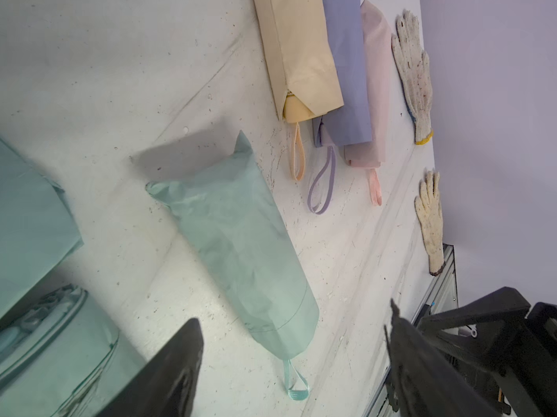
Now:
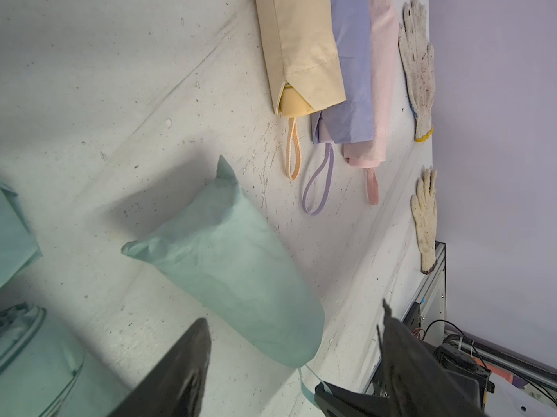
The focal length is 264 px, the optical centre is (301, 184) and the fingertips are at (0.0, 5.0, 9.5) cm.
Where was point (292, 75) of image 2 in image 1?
[293, 84]
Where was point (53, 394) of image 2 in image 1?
[95, 362]
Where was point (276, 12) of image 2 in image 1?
[277, 30]
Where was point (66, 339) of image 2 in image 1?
[104, 317]
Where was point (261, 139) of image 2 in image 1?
[268, 143]
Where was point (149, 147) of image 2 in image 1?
[170, 151]
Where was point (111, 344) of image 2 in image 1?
[139, 328]
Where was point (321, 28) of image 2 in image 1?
[318, 42]
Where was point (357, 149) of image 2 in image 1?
[357, 151]
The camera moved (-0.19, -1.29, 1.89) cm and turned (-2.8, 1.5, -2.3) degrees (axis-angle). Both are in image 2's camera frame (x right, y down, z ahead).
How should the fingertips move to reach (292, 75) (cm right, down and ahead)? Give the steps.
Match in image 1: (293, 84)
Lens distortion: small
Corrected for the turn = (293, 84) rotated by (2.8, -1.5, 2.3) degrees = (290, 68)
Shift in y = 68 - 75 = -7 px, too small to triangulate
Depth by eye ≈ 20.9 cm
Right of the camera ≈ -0.7 cm
Down from the camera ≈ -8.1 cm
Offset = (right, down, depth) - fingertips = (-0.7, -8.1, 20.9) - (0.0, 5.0, 9.5) = (-0.7, -13.1, 11.4) cm
Between the fingers? no
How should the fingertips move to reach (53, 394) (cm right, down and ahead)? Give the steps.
Match in image 1: (95, 362)
Lens distortion: small
Corrected for the turn = (95, 362) rotated by (2.8, -1.5, 2.3) degrees = (83, 339)
Shift in y = 339 - 394 = -55 px
Pixels from centre = 339 - 184 = 155 px
Depth = (focal length · move down - pixels from centre · move ahead) / shift = (264 · (-1.29) - 155 · 1.89) / (-55) = (-340.56 - 292.95) / (-55) = -633.51 / (-55) = 11.5 cm
Right of the camera ≈ -10.9 cm
Down from the camera ≈ 8.6 cm
Offset = (right, down, depth) - fingertips = (-10.9, 8.6, 11.5) - (0.0, 5.0, 9.5) = (-10.9, 3.6, 2.0) cm
Between the fingers? no
